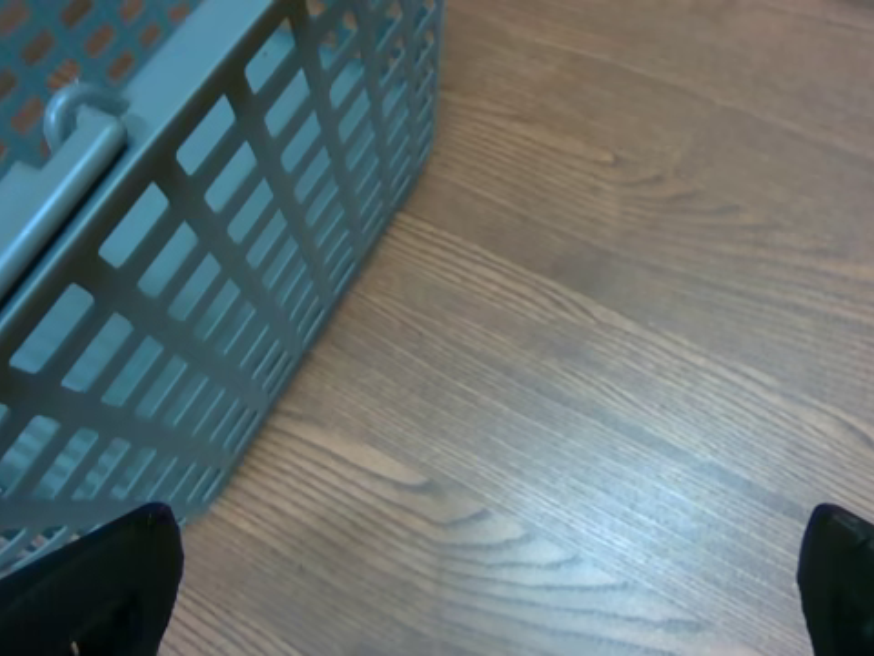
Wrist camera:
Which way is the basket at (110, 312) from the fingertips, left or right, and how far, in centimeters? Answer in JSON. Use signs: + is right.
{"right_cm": -11.0}
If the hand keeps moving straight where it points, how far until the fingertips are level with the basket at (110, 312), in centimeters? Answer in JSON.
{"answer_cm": 8.8}
